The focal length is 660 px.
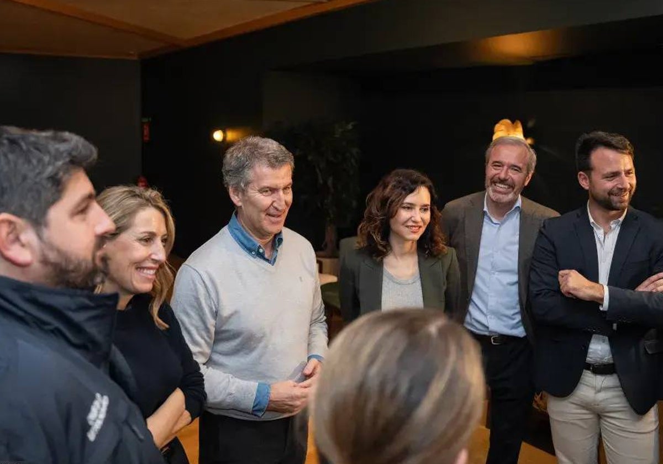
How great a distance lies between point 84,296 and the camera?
1228 millimetres

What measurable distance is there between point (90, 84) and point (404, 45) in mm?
6579

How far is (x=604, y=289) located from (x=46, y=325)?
6.43ft

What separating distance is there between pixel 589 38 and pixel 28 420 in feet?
16.6

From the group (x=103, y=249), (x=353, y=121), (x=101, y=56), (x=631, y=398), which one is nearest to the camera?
(x=103, y=249)

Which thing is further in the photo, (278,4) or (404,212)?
(278,4)

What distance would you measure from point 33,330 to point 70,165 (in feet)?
1.05

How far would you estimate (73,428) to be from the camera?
44.6 inches

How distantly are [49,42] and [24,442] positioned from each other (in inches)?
370

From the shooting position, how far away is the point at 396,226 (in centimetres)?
271

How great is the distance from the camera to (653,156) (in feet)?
18.3

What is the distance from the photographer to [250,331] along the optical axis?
212 cm

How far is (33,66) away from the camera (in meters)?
10.3

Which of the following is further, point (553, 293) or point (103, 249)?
point (553, 293)

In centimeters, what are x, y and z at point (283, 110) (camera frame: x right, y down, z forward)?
(-59, -147, 796)

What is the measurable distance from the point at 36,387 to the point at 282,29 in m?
6.84

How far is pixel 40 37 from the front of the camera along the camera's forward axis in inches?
348

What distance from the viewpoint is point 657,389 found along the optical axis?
253 cm

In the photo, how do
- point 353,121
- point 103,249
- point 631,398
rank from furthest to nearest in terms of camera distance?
1. point 353,121
2. point 631,398
3. point 103,249

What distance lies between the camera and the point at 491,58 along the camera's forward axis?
624 cm

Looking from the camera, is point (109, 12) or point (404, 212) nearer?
point (404, 212)

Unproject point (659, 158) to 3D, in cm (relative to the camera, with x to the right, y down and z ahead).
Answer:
(277, -62, 554)

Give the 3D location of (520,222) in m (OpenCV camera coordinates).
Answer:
(0.83, -0.04, 2.88)
